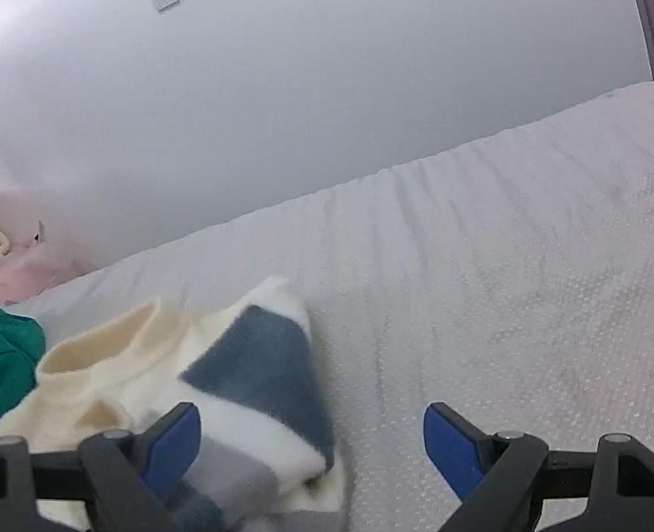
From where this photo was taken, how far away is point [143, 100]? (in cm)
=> around 138.1 centimetres
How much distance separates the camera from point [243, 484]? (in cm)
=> around 21.7 centimetres
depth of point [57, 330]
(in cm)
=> around 64.3 centimetres
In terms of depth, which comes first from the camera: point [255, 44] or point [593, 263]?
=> point [593, 263]
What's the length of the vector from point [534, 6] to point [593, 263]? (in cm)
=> around 116.9 centimetres
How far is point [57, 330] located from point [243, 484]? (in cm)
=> around 55.7 centimetres
